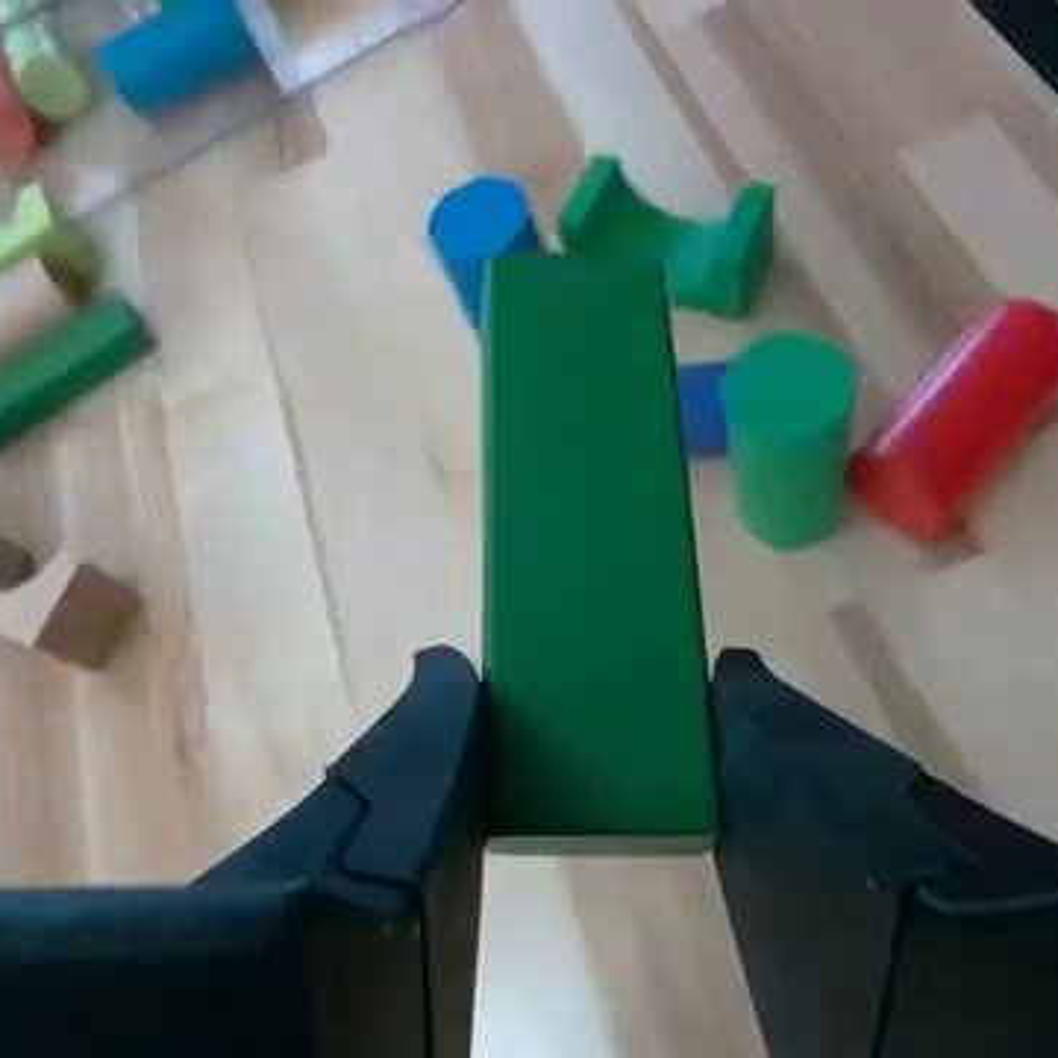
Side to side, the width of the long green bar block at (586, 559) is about 23 millimetres.
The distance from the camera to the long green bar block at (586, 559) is 105 millimetres.
